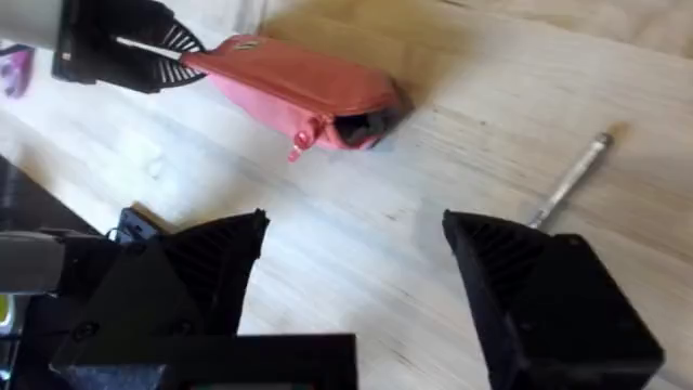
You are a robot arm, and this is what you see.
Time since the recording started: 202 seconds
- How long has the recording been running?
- The recording has been running for 202 seconds.
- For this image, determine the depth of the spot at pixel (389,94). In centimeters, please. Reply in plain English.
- Roughly 35 cm.
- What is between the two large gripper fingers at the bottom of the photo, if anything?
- Nothing, they are open and empty
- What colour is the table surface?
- Pale, light wood
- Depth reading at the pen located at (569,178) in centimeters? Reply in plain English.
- 32 cm or so.
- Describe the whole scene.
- A black two-fingered gripper is open over a pale wooden table. Beyond it, another black gripper is at the end of a reddish zipped pouch, which is partly open. A thin silver-grey pen-like object lies on the right, and a few other items are partly visible along the left edge.
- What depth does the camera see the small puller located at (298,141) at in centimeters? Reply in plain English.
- Around 35 cm.
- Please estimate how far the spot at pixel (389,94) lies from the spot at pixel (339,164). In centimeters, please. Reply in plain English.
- ~10 cm
